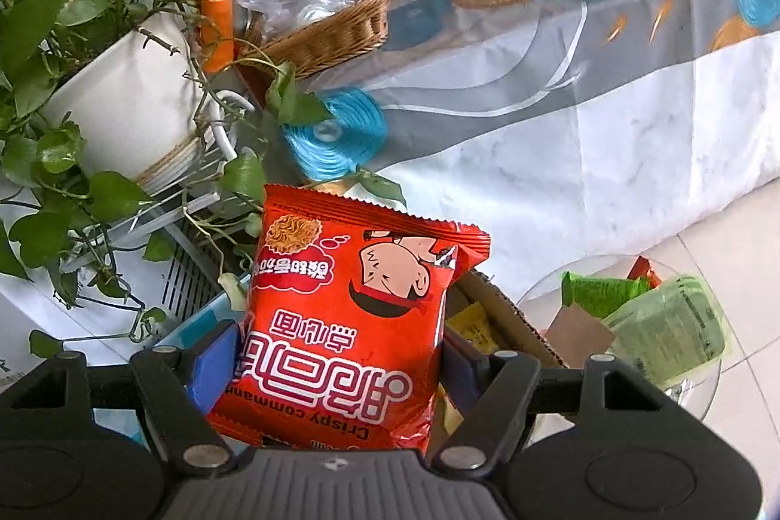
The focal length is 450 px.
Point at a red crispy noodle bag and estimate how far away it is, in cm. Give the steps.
Position in the image: (349, 330)
Edge pixels: (246, 306), (439, 354)
Size in pixels = √((439 - 246)² + (354 - 306)²) = 199 px
Physical size ≈ 5.9 cm
Depth = focal length · physical size / size in pixels = 450 · 5.9 / 199 = 13.3 cm
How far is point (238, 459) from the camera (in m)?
0.06
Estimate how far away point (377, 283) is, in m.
0.13
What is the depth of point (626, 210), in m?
0.52
